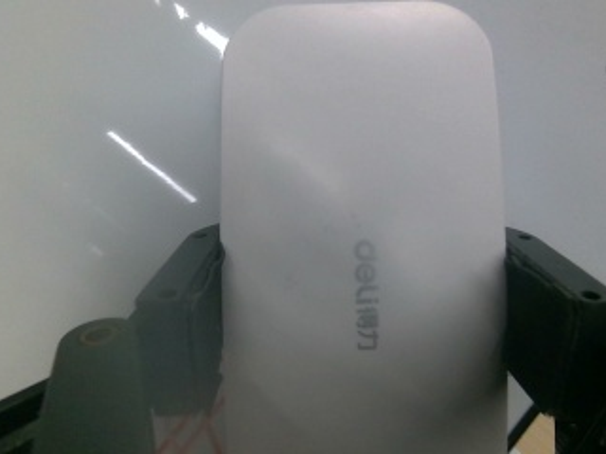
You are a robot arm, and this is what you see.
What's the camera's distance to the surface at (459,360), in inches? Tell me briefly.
Maybe 3.3 inches.
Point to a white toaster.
There isn't a white toaster in this view.
